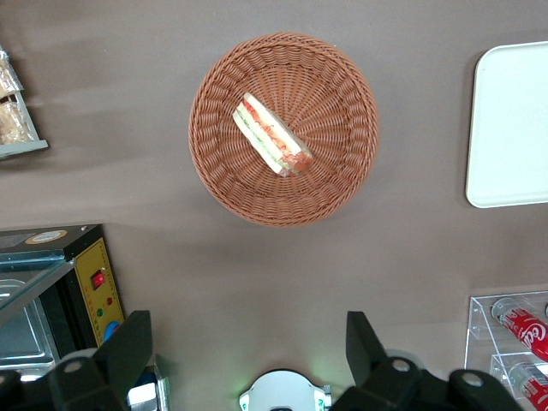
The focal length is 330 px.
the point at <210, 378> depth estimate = 0.725 m
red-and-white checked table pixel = Not in this picture
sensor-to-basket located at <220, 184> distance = 0.551 m
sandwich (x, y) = <272, 138>
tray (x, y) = <512, 128>
